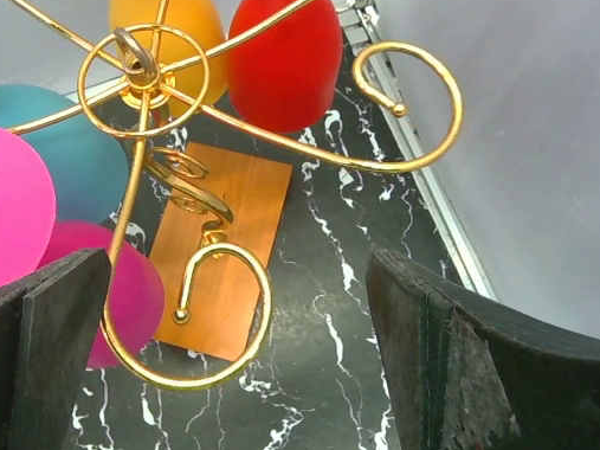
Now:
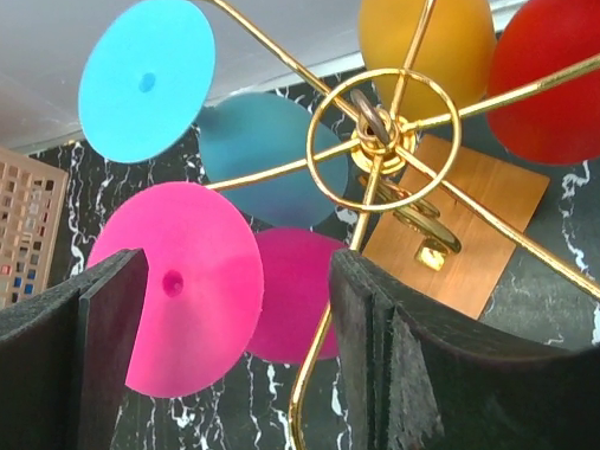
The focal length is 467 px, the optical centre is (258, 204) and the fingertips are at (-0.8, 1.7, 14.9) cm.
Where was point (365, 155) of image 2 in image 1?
[134, 96]
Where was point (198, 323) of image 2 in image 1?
out of view
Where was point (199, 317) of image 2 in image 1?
out of view
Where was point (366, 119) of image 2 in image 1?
[132, 52]
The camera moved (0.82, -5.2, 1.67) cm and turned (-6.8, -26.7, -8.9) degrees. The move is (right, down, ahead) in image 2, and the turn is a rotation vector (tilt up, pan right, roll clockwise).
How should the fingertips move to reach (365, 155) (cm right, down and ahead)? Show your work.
Match in image 1: (134, 96)
Lens distortion: small
With the camera's turn undone = (134, 96) rotated by (6.8, 26.7, 8.9) degrees = (378, 34)
Shift in y = 34 − 155 = -121 px
Pixels from centre = 34 − 204 = -170 px
Depth = (focal length × move down − pixels from centre × move ahead) / shift = (467 × (-5.2) − (-170) × 1.67) / (-121) = (-2428.4 − (-283.9)) / (-121) = -2144.5 / (-121) = 17.7 cm
Right of the camera = (x − centre x) × depth / focal length = (365 − 258) × 17.7 / 467 = 4.1 cm
Down from the camera = (y − centre y) × depth / focal length = (155 − 204) × 17.7 / 467 = -1.9 cm
Offset = (right, down, depth) − fingertips = (4.1, -1.9, 17.7) − (-0.8, 1.7, 14.9) = (4.9, -3.6, 2.8) cm
Between the fingers? no
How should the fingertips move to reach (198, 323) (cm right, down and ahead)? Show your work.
Match in image 1: out of view, so can't triangulate
Estimated depth ≈ 15.8 cm
Right of the camera = (x − centre x) × depth / focal length = (198 − 258) × 15.8 / 467 = -2.0 cm
Down from the camera = (y − centre y) × depth / focal length = (323 − 204) × 15.8 / 467 = 4.0 cm
Offset = (right, down, depth) − fingertips = (-2.0, 4.0, 15.8) − (-0.8, 1.7, 14.9) = (-1.2, 2.3, 0.9) cm
Between the fingers? no
